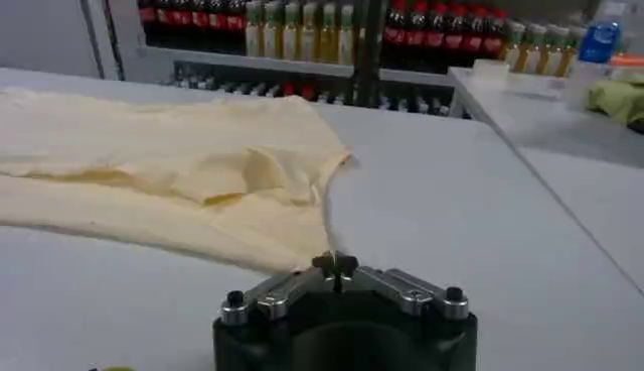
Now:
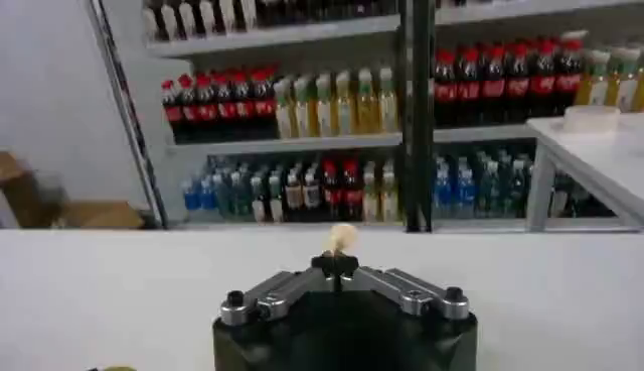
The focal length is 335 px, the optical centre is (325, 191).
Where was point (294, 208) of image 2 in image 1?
hidden
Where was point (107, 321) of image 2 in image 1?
[118, 116]
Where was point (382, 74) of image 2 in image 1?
[344, 9]
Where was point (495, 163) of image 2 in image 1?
[426, 105]
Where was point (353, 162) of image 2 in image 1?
[310, 90]
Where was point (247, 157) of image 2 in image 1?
[213, 73]
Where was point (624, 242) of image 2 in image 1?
[456, 123]
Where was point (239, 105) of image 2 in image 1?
[212, 16]
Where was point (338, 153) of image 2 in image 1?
[298, 80]
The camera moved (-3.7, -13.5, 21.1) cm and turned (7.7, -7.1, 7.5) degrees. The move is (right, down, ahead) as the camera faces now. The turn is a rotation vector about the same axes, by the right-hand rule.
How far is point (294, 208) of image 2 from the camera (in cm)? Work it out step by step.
Same point in image 1: hidden, so can't triangulate
Depth ≈ 127.7 cm
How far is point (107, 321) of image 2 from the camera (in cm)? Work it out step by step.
Same point in image 1: (118, 116)
Lens distortion: small
With the camera's turn undone = (118, 116) rotated by (-7.7, 7.1, -7.5) degrees = (170, 188)
Disparity in y = 188 - 321 = -133 px
Pixels from centre = 188 - 191 = -3 px
Depth = (focal length × move down - pixels from centre × move ahead) / disparity = (335 × (-13.5) - (-3) × 21.1) / (-133) = (-4522.5 - (-63.3)) / (-133) = -4459.2 / (-133) = 33.5 cm
